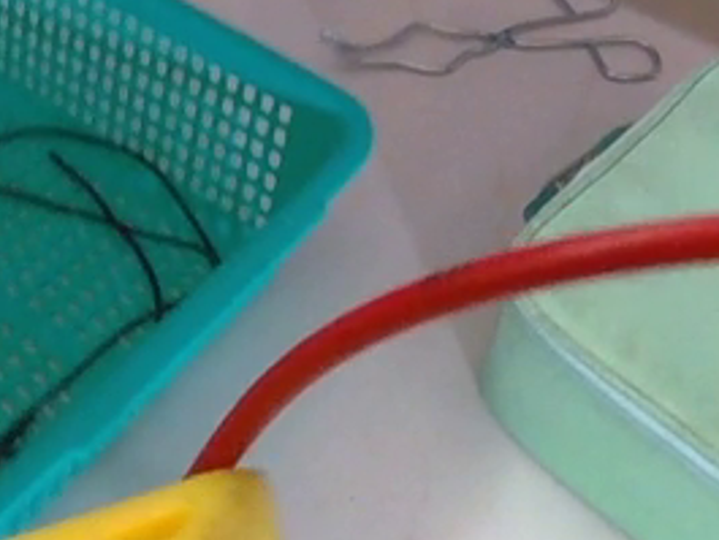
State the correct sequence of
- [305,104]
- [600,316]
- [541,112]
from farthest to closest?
[541,112]
[305,104]
[600,316]

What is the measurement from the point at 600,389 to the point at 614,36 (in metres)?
0.350

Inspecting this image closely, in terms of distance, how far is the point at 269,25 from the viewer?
67.4 centimetres

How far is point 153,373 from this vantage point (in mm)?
397

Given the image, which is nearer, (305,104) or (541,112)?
(305,104)

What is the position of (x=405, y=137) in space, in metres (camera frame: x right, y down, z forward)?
(0.027, -0.078, 0.626)

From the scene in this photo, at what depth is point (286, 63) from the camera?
0.498 metres

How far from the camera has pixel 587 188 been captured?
0.492m

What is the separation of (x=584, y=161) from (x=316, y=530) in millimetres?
213

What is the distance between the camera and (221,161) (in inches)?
21.54

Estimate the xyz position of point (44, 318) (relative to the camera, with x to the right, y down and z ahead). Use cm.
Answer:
(-14.5, 2.1, 52.7)

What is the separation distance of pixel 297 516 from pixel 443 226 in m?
0.182

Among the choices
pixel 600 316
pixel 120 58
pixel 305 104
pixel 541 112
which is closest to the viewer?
pixel 600 316

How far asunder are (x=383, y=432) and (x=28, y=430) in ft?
0.505

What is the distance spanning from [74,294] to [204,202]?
7.8cm

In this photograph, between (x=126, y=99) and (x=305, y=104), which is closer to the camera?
(x=305, y=104)

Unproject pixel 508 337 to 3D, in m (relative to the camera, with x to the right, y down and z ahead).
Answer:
(0.066, 0.029, 0.471)

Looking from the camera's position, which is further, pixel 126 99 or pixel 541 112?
pixel 541 112

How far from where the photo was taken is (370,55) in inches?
26.19

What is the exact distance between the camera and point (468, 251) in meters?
0.578

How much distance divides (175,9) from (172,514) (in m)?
0.458

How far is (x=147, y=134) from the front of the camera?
567mm

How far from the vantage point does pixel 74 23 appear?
55.5 centimetres
